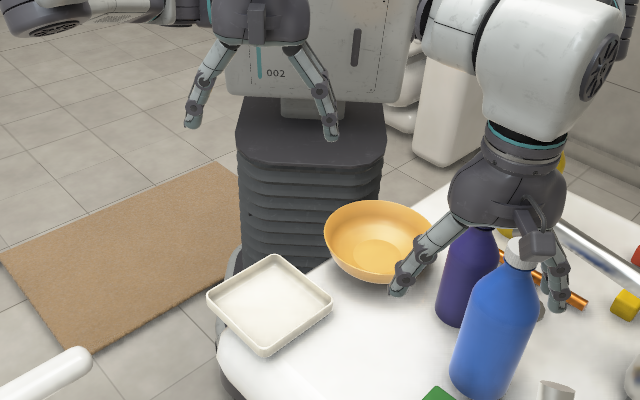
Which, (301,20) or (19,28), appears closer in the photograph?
(301,20)

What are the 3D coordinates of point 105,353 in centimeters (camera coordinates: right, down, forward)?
(-65.3, 46.8, 169.6)

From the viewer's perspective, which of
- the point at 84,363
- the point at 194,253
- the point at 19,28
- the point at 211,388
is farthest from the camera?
the point at 194,253

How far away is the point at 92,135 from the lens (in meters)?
2.682

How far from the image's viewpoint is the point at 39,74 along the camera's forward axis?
3.174 meters

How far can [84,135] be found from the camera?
2.679 metres

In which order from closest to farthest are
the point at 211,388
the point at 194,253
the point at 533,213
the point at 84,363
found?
the point at 533,213, the point at 84,363, the point at 211,388, the point at 194,253

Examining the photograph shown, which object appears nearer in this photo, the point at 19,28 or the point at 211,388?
the point at 19,28

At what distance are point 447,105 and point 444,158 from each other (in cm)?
26.2

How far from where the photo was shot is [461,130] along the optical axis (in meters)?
2.477

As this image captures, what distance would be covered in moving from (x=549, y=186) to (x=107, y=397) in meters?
1.501

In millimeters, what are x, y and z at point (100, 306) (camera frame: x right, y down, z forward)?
(-714, 347, 1812)

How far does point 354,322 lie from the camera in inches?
29.84

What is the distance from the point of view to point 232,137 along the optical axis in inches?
107.41

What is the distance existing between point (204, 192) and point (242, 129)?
3.953ft

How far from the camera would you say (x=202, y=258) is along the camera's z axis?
2.012 metres

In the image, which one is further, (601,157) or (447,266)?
(601,157)

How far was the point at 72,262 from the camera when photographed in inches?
77.36

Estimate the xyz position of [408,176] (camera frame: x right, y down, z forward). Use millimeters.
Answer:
(402, -107, 2531)

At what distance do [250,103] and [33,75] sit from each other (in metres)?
2.454

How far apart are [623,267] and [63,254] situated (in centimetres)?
185.5

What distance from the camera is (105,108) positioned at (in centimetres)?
289.8

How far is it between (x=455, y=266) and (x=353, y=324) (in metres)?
0.161
